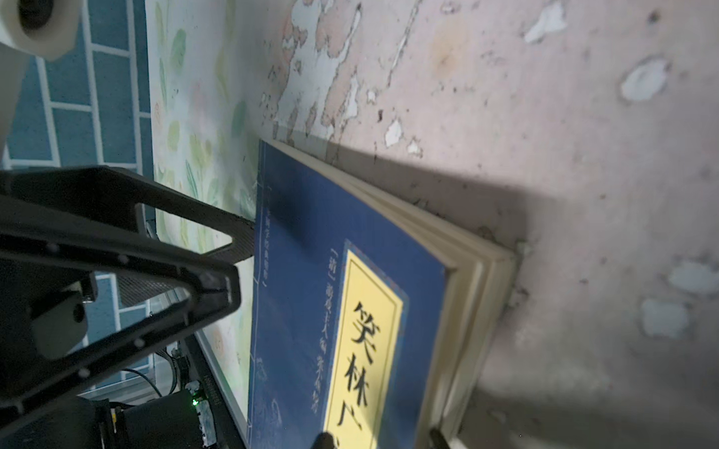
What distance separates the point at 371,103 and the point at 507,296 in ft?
0.24

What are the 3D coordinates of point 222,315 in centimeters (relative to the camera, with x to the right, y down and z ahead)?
(-4.1, 2.6, 10.2)

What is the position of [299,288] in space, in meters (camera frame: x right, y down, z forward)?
(-0.023, 0.024, 0.133)

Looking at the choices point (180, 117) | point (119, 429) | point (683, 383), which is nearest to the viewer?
point (683, 383)

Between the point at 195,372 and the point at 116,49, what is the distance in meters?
0.36

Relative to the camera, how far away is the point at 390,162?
112 millimetres

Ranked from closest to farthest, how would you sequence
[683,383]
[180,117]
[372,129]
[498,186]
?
1. [683,383]
2. [498,186]
3. [372,129]
4. [180,117]

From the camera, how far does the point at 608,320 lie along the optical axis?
0.07 meters

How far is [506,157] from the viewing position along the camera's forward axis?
0.267 feet

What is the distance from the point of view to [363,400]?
0.308 feet

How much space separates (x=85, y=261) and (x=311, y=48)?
0.11 meters

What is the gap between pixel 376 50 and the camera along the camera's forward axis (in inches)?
4.52

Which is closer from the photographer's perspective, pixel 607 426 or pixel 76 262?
pixel 607 426

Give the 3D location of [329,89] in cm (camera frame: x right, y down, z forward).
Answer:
(-1.1, -4.8, 13.6)

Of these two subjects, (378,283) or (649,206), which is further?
(378,283)

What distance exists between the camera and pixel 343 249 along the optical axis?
10.2 centimetres

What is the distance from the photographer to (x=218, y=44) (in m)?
0.22

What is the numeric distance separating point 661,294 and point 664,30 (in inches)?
1.71

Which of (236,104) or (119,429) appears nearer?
(236,104)

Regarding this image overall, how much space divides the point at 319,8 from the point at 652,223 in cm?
12.9

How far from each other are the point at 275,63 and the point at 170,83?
8.20 inches

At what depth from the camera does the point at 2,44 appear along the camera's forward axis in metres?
0.12

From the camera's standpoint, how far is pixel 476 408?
0.296ft
